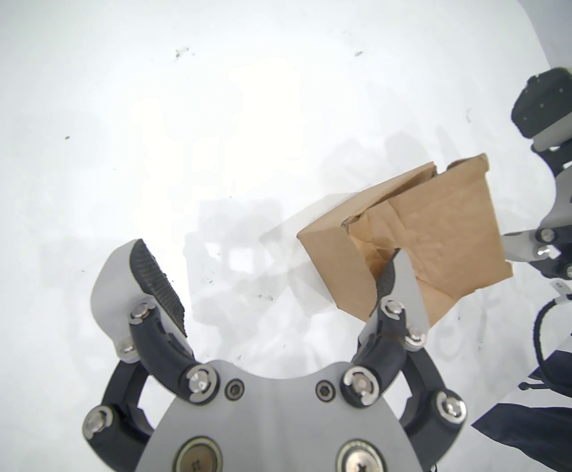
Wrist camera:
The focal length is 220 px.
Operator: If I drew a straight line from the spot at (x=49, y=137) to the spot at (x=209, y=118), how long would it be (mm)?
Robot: Straight line: 120 mm.
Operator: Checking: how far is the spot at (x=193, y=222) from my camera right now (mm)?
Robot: Depth: 170 mm.
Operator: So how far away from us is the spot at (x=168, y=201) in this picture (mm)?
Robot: About 166 mm from the camera.
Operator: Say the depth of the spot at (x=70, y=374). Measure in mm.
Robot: I'd estimate 145 mm.
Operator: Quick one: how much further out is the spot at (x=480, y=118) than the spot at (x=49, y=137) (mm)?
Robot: Close to 105 mm.
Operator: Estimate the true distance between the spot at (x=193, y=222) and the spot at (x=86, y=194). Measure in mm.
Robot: Roughly 80 mm in a straight line.
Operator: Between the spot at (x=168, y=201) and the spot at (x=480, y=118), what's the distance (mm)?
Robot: Just about 377 mm.
